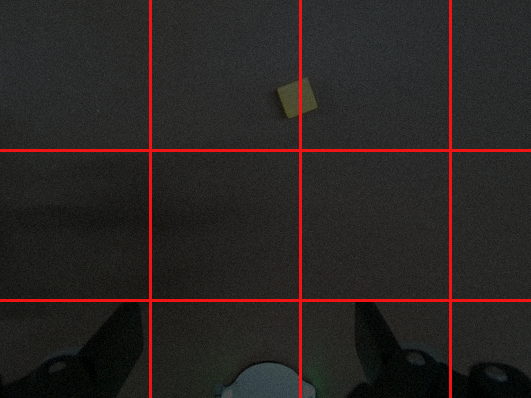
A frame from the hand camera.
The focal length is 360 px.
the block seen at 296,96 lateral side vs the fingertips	right
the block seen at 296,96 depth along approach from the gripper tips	41 centimeters
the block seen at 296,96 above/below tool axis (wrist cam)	13 centimeters up
